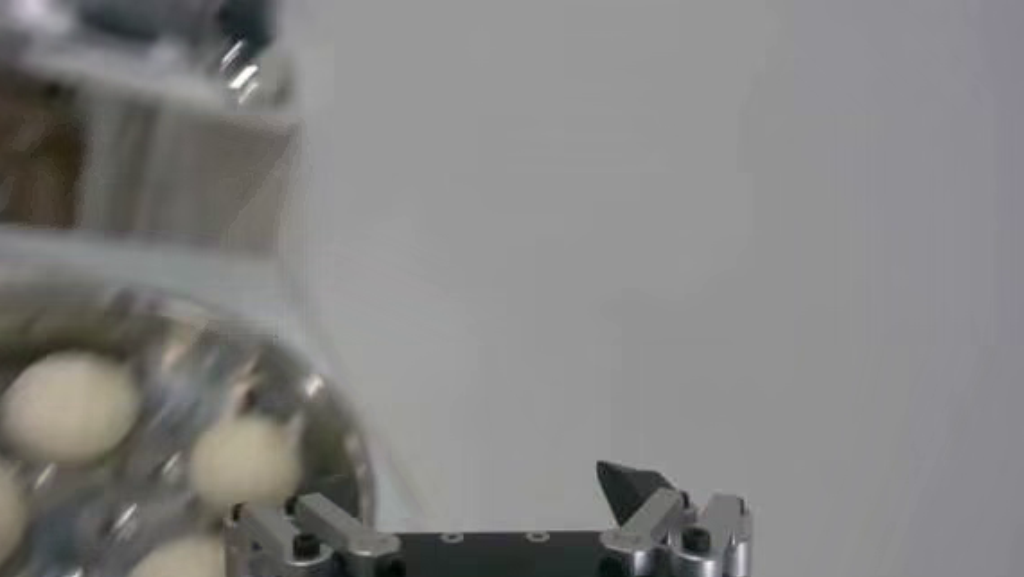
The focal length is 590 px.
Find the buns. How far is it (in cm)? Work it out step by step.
Location: (63, 405)
Opposite edges: (59, 462), (80, 351)
Size in pixels = √((80 − 59)² + (462 − 351)²) = 113 px
Actual size ≈ 7.5 cm
Depth = focal length × actual size ÷ size in pixels = 590 × 7.5 ÷ 113 = 39.2 cm
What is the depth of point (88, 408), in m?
0.379
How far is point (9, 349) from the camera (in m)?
0.396
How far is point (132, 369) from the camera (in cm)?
45.2
